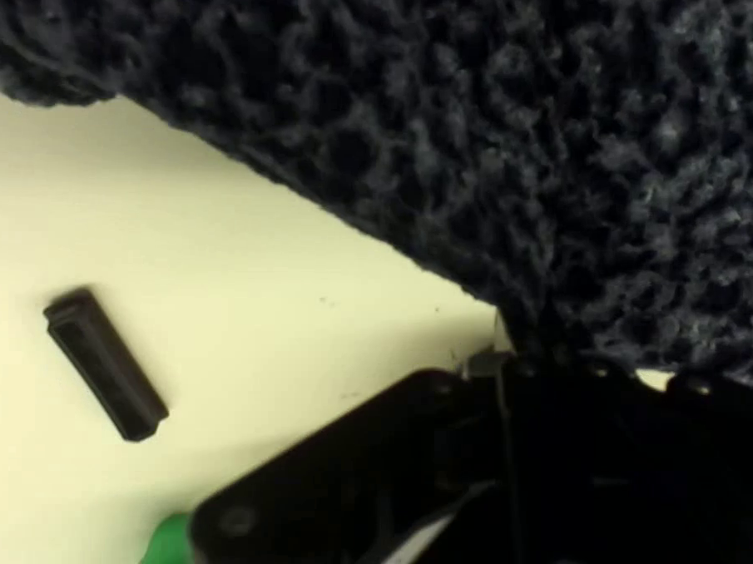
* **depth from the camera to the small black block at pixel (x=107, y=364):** 0.257 metres
